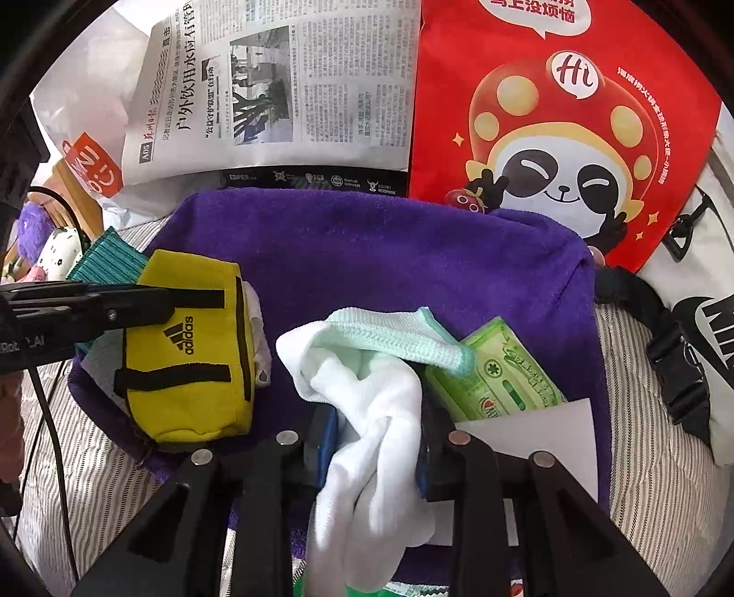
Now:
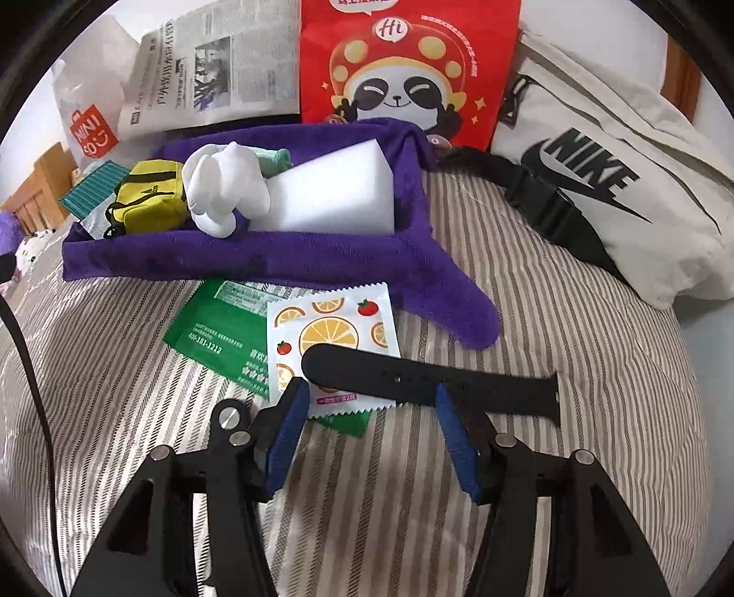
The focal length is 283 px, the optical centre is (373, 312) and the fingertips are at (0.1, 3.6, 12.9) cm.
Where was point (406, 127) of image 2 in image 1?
[573, 243]
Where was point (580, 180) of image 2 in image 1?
[721, 357]
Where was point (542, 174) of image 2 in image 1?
[689, 334]
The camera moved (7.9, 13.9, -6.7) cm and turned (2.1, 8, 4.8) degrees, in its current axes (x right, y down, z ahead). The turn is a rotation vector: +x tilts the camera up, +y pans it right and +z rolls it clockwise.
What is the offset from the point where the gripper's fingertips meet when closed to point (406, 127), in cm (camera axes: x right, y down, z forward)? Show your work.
Same point in image 1: (573, 243)
Lens distortion: too large to triangulate
Depth ≈ 24.0 cm
Right of the camera ≈ 3.3 cm
Down from the camera ≈ -18.8 cm
Offset = (right, down, depth) − fingertips = (3.3, -18.8, 24.0) − (0.1, 3.6, 12.9) = (3.2, -22.4, 11.1) cm
Between the fingers? no
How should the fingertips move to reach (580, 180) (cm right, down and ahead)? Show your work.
Same point in image 1: (721, 357)
Lens distortion: too large to triangulate
Depth ≈ 18.8 cm
Right of the camera ≈ 19.2 cm
Down from the camera ≈ -12.3 cm
Offset = (right, down, depth) − fingertips = (19.2, -12.3, 18.8) − (0.1, 3.6, 12.9) = (19.1, -15.9, 5.9) cm
Between the fingers? no
